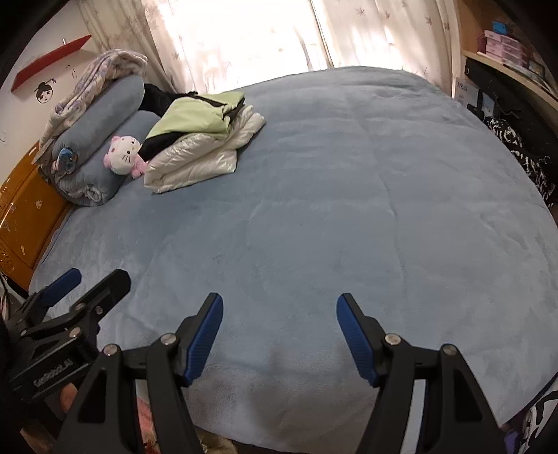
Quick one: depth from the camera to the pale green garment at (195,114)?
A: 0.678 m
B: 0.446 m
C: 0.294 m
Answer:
B: 0.446 m
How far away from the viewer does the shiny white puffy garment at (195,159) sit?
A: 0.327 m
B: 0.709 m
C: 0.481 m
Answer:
C: 0.481 m
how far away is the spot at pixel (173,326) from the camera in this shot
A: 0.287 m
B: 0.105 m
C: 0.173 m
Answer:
A: 0.287 m
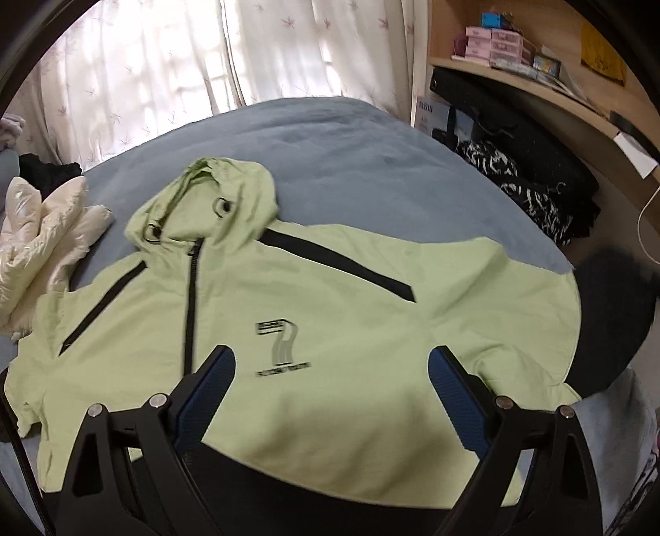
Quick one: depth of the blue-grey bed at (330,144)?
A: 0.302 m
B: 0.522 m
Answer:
B: 0.522 m
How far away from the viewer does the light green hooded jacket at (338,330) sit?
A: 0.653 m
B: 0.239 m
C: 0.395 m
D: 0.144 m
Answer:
B: 0.239 m
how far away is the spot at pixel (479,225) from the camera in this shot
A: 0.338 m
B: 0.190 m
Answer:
A: 0.338 m
